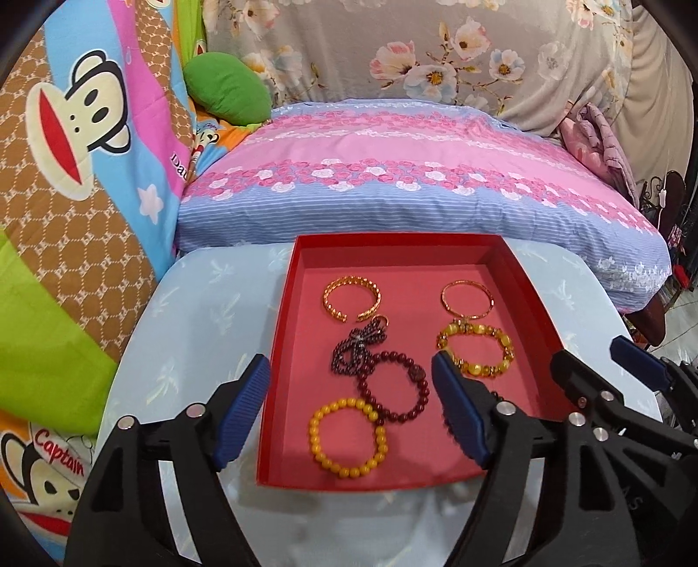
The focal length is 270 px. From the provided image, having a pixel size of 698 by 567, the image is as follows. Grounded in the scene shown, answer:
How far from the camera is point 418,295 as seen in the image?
0.281 meters

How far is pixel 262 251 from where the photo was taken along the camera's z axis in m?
0.345

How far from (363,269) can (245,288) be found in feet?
0.460

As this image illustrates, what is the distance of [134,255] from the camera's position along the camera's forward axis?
0.859ft

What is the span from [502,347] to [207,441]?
10.08 inches

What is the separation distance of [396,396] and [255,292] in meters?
0.189

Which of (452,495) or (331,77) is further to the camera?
(331,77)

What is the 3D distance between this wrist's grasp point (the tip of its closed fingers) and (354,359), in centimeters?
9.7

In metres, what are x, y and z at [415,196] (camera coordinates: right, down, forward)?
(0.096, -0.127, 0.368)

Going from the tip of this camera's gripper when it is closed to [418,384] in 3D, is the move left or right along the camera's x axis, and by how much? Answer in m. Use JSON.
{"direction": "right", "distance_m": 0.058}

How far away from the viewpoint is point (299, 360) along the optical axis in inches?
9.15

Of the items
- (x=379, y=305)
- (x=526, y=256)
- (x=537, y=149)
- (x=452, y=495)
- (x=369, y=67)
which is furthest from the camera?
(x=369, y=67)

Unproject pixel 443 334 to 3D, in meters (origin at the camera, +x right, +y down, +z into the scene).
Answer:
(0.089, 0.048, 0.238)

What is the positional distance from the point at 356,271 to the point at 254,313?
12.4 cm

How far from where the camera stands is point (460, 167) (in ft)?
1.510

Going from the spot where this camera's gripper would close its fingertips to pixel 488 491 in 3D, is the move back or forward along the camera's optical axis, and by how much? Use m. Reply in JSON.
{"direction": "back", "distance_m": 0.088}

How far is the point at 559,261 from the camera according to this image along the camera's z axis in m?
0.317

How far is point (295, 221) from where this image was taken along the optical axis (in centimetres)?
38.4

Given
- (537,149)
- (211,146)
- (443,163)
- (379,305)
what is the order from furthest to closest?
(537,149) > (211,146) > (443,163) > (379,305)

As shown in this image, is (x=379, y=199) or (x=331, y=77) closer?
(x=379, y=199)

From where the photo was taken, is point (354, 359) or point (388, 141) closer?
point (354, 359)

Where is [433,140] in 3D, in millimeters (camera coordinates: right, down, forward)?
(214, -364, 589)

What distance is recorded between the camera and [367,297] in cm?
28.2

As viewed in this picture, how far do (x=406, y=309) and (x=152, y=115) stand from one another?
504mm

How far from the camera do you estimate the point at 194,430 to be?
0.204 feet

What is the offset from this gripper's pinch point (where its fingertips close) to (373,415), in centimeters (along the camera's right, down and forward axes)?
(1.9, 6.8, 6.0)

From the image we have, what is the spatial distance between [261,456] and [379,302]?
0.592 feet
